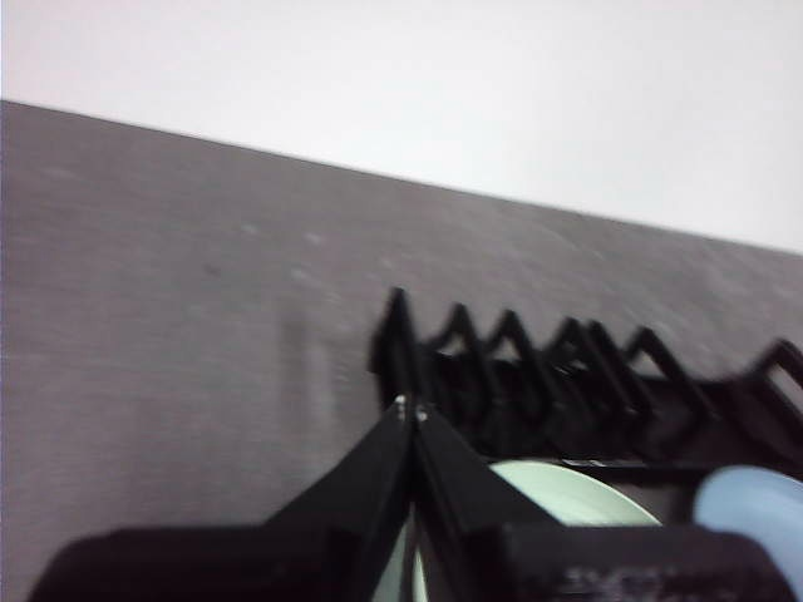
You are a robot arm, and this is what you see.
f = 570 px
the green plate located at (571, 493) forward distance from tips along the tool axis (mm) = 214
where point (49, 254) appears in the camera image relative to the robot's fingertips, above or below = above
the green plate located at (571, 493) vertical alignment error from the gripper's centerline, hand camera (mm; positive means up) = -195
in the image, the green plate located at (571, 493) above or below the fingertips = below
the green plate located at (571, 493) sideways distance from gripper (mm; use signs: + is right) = 113
